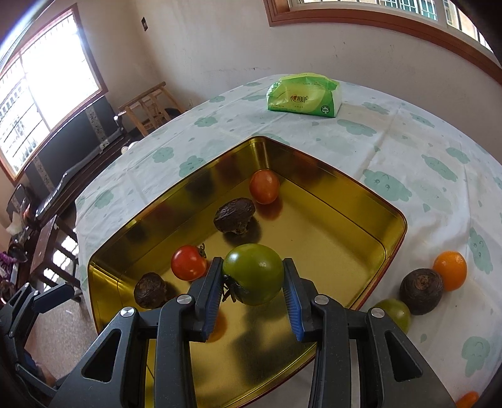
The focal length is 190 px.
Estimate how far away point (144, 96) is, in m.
1.026
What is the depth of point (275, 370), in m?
0.106
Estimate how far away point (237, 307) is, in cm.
14.3
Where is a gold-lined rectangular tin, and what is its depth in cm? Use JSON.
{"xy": [361, 207], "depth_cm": 14.3}
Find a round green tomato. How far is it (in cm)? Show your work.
Position in the image: (253, 275)
Opposite edges: (222, 274), (284, 274)
Size in the image = 284 − 222 = 62 px
Physical size ≈ 3.5 cm
Distance = focal length × physical size / size in the image = 190 × 3.5 / 62 = 10.7 cm
